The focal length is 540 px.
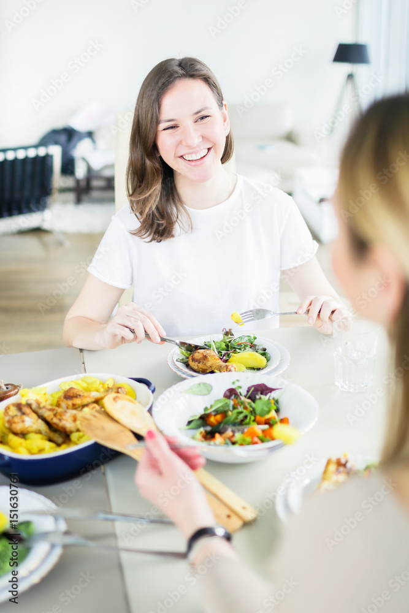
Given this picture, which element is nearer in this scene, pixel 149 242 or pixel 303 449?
pixel 303 449

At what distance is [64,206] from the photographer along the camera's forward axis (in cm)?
577

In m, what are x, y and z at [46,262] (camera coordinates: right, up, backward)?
(-1.27, 0.35, -4.35)

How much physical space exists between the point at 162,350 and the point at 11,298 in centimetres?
272

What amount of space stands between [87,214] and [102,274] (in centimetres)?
418

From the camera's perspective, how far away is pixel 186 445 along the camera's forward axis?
2.47 ft

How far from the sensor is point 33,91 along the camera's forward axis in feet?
21.0

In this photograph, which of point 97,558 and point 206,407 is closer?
point 97,558

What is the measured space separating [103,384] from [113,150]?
519 cm

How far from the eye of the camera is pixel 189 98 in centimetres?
145

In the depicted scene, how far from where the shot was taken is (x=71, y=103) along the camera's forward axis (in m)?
6.51

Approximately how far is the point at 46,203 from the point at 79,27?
260 cm

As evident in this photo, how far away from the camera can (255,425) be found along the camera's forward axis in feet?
2.91

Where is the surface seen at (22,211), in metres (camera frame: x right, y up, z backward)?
(-1.58, 0.82, -4.72)

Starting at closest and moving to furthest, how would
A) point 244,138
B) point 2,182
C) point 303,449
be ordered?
point 303,449 → point 2,182 → point 244,138

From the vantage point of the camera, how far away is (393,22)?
5711mm

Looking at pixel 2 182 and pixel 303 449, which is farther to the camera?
pixel 2 182

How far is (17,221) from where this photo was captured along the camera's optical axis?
206 inches

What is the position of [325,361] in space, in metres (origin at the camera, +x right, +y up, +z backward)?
(0.27, -0.12, -1.21)

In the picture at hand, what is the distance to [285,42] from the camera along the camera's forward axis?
6.49m

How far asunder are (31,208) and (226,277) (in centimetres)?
363

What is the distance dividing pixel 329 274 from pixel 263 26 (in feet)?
13.4

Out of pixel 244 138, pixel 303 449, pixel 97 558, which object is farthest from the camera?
pixel 244 138
